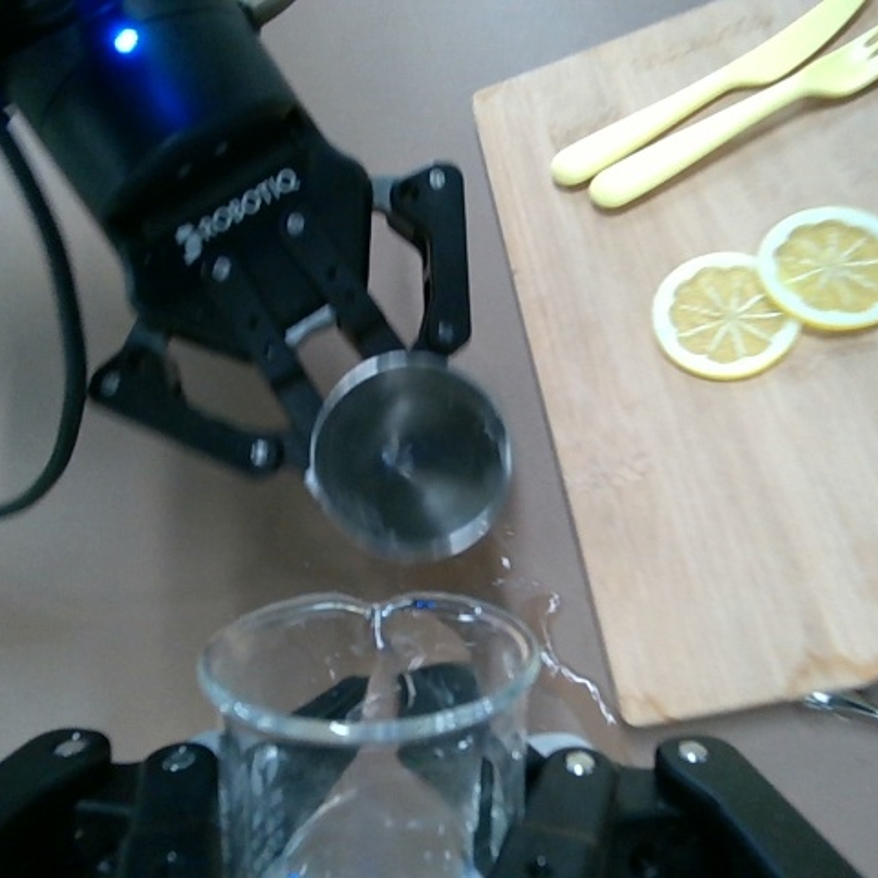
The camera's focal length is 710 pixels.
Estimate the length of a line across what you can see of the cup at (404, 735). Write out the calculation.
True size ~ 4.8 cm
Endpoints: (220, 735), (525, 735)
Apparent size = 525 - 220 = 305 px
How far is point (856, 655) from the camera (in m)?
0.233
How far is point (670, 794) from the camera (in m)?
0.101
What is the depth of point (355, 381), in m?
0.187
